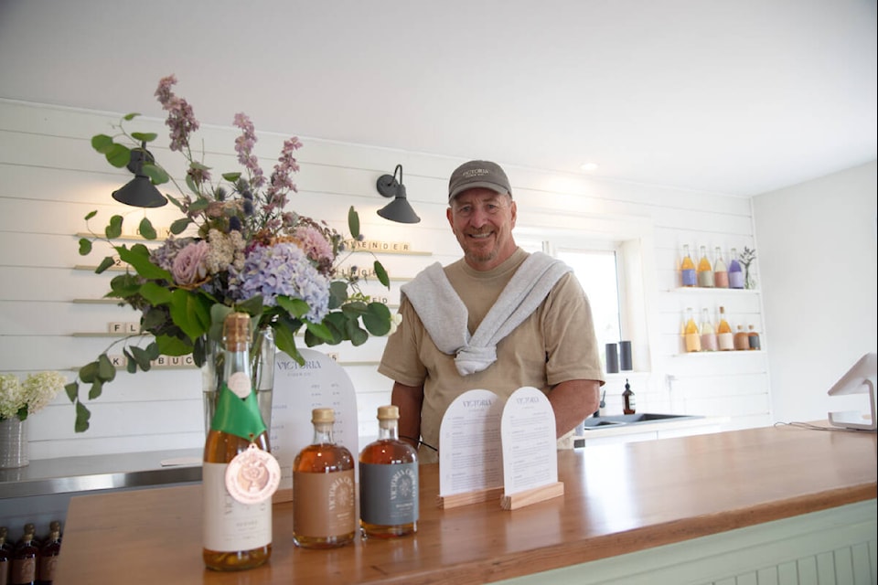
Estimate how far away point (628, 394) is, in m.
4.12
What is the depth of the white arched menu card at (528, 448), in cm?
103.0
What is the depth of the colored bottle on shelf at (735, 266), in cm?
475.8
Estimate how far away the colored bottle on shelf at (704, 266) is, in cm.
466.8
